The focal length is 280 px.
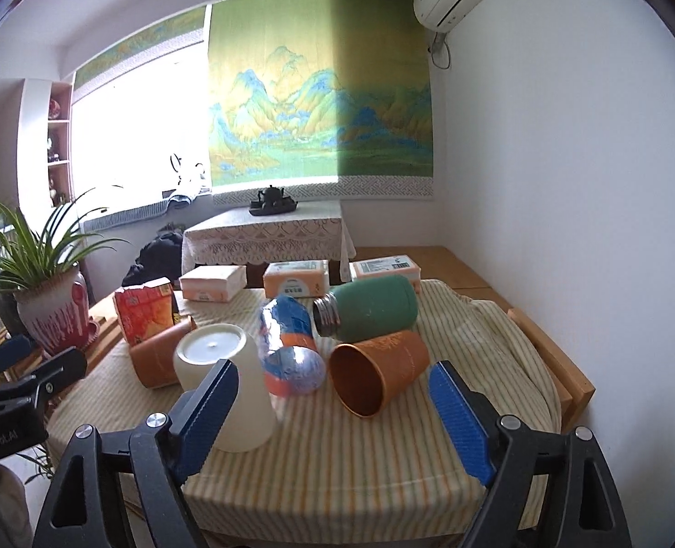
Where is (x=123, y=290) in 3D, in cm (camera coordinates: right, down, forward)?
(-31.6, 2.0, 33.1)

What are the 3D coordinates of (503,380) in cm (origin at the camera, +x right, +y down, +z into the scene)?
(18.4, 11.6, 25.8)

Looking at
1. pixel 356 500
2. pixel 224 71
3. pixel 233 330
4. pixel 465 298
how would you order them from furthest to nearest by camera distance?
pixel 224 71 > pixel 465 298 > pixel 233 330 > pixel 356 500

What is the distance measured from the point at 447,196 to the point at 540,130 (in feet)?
3.206

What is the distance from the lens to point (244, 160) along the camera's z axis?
1668 millimetres

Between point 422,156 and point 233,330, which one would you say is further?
point 422,156

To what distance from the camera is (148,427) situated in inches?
2.22

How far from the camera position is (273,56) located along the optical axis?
1.398m

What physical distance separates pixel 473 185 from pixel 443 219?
0.465 meters

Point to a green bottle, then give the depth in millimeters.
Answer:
(372, 304), 336 millimeters

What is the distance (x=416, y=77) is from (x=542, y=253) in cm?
136.1

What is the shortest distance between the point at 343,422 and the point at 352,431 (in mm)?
14

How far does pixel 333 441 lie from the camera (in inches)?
8.58

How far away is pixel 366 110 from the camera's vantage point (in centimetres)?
155.7

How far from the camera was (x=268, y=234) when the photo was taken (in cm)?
113.3

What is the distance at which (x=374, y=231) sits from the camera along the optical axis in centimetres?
185.1

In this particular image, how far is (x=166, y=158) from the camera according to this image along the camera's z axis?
2.147 m

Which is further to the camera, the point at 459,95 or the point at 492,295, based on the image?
the point at 459,95

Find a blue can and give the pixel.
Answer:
[287, 350]
